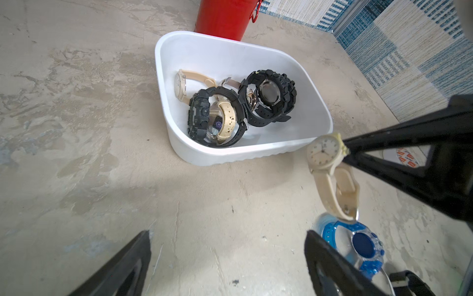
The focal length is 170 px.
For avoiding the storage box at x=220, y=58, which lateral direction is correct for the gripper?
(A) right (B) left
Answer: (A) right
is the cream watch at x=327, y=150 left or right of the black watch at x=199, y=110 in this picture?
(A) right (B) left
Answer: (A) right
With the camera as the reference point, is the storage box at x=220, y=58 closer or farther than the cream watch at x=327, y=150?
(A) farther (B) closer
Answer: (A) farther
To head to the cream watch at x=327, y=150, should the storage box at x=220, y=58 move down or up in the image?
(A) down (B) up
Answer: (A) down
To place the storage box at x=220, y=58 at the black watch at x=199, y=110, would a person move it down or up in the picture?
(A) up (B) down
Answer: (B) down
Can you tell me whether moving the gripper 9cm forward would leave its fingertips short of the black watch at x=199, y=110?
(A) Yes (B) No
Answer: (A) Yes
